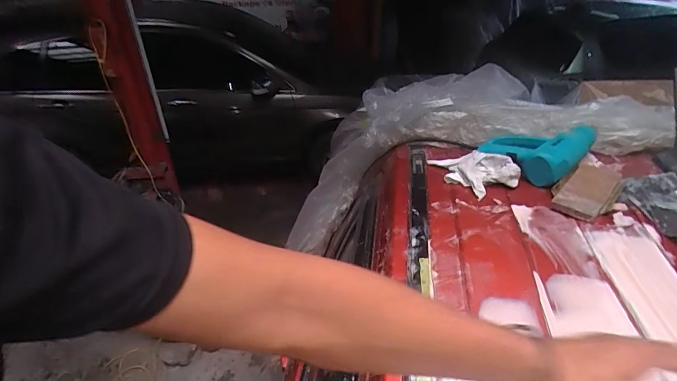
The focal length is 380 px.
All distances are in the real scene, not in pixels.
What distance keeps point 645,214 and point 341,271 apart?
0.717 m

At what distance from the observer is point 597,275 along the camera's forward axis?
0.610m

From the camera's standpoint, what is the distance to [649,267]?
0.609 metres

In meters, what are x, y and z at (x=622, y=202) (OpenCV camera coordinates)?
(0.553, 0.023, 0.739)

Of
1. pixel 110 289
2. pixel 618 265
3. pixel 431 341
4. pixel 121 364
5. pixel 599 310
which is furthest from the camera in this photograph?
pixel 121 364

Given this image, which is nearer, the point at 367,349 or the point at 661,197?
the point at 367,349

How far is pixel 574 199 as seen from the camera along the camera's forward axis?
725mm

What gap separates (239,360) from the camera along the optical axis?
2267 millimetres

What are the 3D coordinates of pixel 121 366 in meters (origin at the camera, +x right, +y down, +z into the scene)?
(-1.355, 1.098, 2.369)

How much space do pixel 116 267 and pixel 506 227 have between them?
2.207 ft

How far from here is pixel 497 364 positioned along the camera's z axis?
0.317 m

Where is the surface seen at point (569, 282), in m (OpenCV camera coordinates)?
(0.364, 0.144, 0.597)

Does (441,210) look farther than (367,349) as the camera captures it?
Yes

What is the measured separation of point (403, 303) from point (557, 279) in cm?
42.9

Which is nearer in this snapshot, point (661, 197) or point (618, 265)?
point (618, 265)

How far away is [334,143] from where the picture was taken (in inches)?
85.03

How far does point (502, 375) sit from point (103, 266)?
0.322 meters

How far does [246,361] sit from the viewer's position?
2.273m

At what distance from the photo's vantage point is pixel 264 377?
7.498 ft

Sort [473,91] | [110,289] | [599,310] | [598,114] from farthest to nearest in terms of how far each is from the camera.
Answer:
1. [473,91]
2. [598,114]
3. [599,310]
4. [110,289]

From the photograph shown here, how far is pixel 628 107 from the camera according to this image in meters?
0.888

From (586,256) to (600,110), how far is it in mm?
437

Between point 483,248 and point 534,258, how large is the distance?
0.081 m
